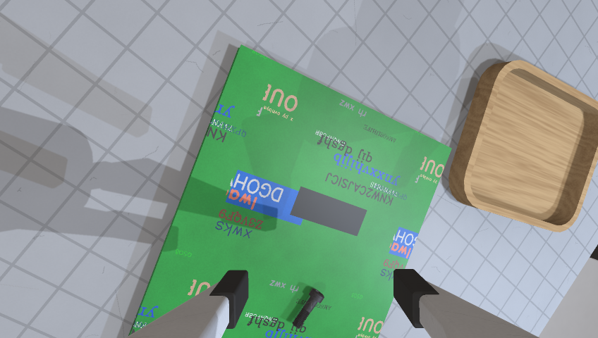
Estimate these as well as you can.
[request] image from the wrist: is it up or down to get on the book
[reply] up
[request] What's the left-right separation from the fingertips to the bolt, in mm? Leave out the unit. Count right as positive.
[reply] -5
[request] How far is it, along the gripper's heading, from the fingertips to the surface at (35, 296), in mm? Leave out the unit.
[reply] 23
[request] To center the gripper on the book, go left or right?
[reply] left
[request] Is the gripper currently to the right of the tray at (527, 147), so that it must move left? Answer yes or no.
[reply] No.
